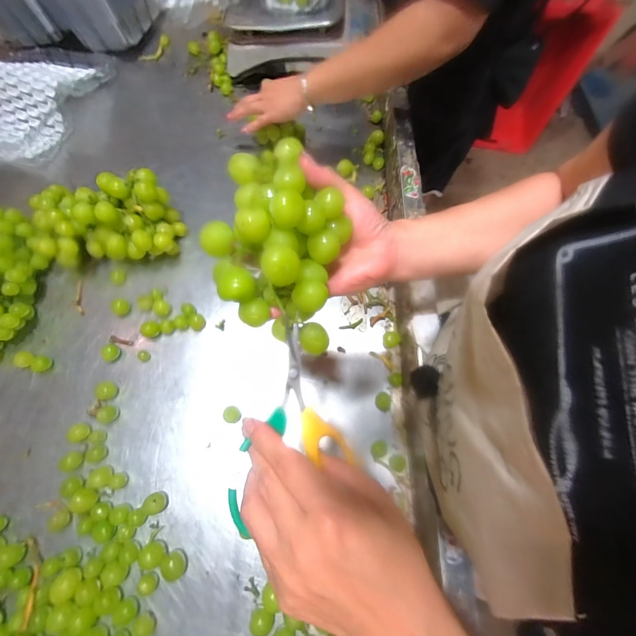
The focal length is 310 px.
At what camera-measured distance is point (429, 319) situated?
1.360 ft

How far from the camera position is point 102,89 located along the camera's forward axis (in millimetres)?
651

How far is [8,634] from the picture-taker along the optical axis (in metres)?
0.34

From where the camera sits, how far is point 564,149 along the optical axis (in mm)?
1723

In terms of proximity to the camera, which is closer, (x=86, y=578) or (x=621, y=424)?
(x=621, y=424)

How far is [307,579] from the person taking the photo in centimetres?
15.6

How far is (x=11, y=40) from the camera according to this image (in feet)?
2.40

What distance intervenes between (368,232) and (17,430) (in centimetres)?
54.0

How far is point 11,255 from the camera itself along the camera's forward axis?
0.47 metres

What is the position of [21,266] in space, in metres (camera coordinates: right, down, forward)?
(-0.456, -0.080, 0.480)

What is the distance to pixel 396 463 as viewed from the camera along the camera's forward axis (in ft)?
1.36

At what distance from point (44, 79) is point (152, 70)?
0.661ft

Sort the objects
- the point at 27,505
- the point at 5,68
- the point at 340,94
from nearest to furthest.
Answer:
the point at 27,505 < the point at 340,94 < the point at 5,68

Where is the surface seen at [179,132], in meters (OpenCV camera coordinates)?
(-0.296, -0.395, 0.664)

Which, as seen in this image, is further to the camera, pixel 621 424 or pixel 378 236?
pixel 378 236

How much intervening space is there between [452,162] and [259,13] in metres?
0.53

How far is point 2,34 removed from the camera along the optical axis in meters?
0.73

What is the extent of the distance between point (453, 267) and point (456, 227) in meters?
0.04

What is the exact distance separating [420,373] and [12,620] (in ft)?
1.74

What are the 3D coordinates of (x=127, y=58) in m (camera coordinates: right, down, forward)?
(-0.412, -0.562, 0.674)

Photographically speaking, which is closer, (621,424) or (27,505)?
(621,424)

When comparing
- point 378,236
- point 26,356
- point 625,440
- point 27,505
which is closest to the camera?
point 625,440

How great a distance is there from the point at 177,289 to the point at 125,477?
0.28 meters
